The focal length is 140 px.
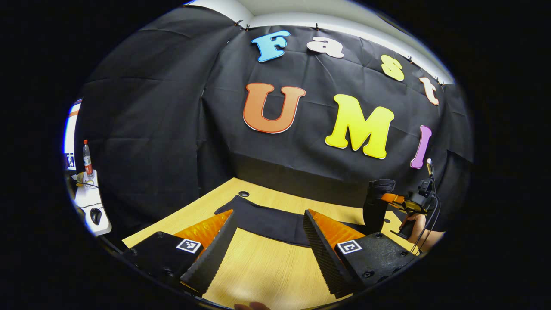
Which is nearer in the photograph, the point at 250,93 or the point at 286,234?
the point at 286,234

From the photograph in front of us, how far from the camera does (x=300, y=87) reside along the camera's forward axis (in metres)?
0.629

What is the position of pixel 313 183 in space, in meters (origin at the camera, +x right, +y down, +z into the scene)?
(0.205, 0.148, 0.673)

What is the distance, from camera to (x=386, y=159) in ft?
1.770

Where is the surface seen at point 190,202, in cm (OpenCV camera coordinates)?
(-53.9, 32.7, 74.2)

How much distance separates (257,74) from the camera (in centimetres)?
68.0

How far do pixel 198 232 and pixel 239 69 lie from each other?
0.913 meters

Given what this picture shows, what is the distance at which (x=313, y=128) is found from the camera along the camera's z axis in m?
0.631

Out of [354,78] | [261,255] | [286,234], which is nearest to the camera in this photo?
[261,255]

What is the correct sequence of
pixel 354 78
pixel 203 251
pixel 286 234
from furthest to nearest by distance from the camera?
pixel 354 78 > pixel 286 234 > pixel 203 251

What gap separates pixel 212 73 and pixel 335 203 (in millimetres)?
1163

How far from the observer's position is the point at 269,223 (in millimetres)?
444

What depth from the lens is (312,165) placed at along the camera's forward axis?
653 mm

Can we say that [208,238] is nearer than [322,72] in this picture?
Yes

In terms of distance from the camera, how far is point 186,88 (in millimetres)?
573

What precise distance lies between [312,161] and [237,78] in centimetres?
68.9

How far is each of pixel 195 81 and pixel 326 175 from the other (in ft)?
3.109

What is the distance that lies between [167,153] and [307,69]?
920mm

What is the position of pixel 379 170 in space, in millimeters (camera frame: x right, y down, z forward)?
(546, 71, 561)

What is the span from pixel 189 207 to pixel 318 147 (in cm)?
62.9

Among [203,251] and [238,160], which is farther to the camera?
[238,160]

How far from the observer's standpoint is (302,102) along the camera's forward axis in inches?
24.91

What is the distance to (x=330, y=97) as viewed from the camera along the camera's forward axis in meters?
0.588
